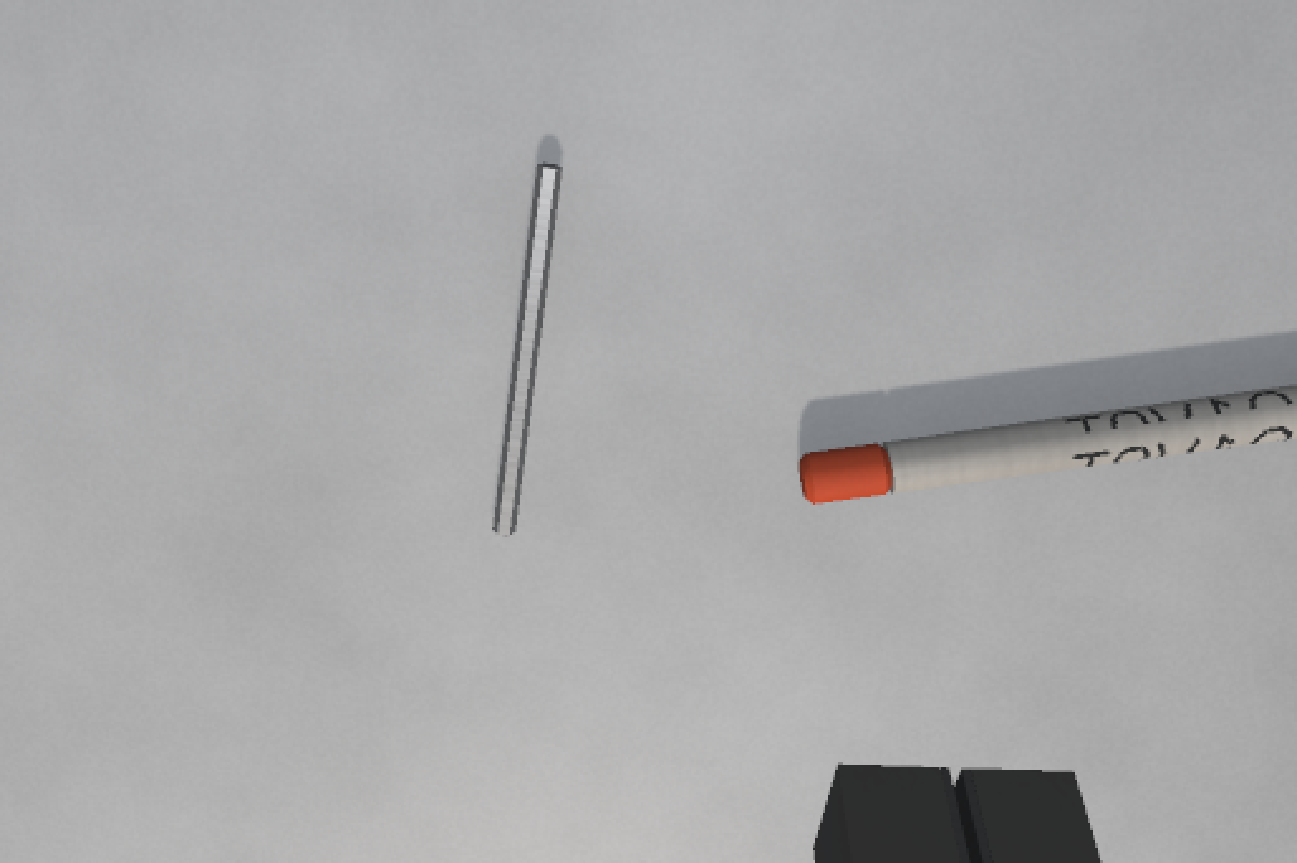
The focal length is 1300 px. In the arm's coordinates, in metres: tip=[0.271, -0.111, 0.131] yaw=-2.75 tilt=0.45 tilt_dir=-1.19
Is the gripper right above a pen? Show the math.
Pen: pixel (1068, 442)
Going straight down, the gripper lands at: (795, 475)
Gap right in the image ~ 0.036 m
Gap up in the image ~ 0.009 m
Image right, in the arm's axes = (cos(yaw), sin(yaw)) = (cos(-2.75), sin(-2.75)) = (-0.924, -0.382)
Image up, in the arm's axes = (-sin(yaw), cos(yaw)) = (0.382, -0.924)
Move = gap right * image right + gap up * image up = 0.036 * (-0.924, -0.382) + 0.009 * (0.382, -0.924) = (-0.030, -0.022) m
Target = tip + move = (0.271, -0.111) + (-0.030, -0.022) = (0.241, -0.133) m
Distance to move = sqrt((-0.030)**2 + (-0.022)**2) = 0.037 m
Lined up (within 0.02 m)? 0.037 >= 0.02, so no
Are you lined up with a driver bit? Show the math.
Driver bit: pixel (526, 346)
Going straight down, the gripper lands at: (795, 475)
Gap right in the image ~ -0.040 m
Gap up in the image ~ 0.020 m
Image right, in the arm's axes = (cos(yaw), sin(yaw)) = (cos(-2.75), sin(-2.75)) = (-0.924, -0.382)
Image up, in the arm's axes = (-sin(yaw), cos(yaw)) = (0.382, -0.924)
Move = gap right * image right + gap up * image up = -0.040 * (-0.924, -0.382) + 0.020 * (0.382, -0.924) = (0.045, -0.003) m
Target = tip + move = (0.271, -0.111) + (0.045, -0.003) = (0.316, -0.114) m
Distance to move = sqrt(0.045**2 + (-0.003)**2) = 0.045 m
Lined up (within 0.02 m)? 0.045 >= 0.02, so no
